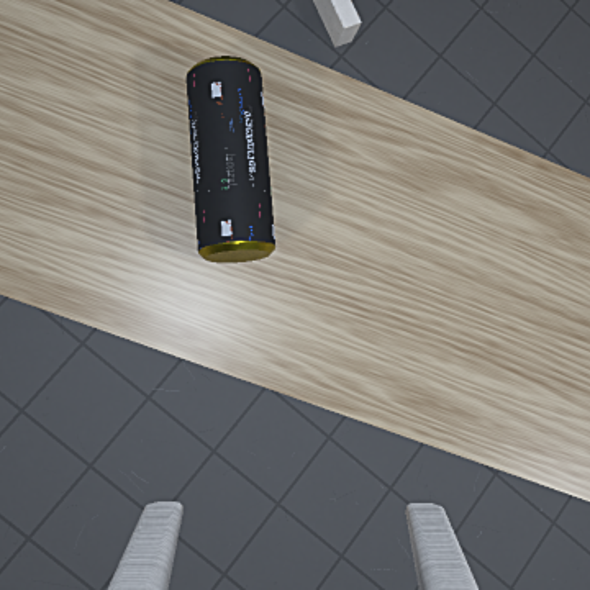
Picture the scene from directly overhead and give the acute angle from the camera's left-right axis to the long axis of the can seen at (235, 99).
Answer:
85 deg
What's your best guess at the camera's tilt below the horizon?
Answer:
77 deg
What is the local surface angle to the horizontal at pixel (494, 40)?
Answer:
0 deg
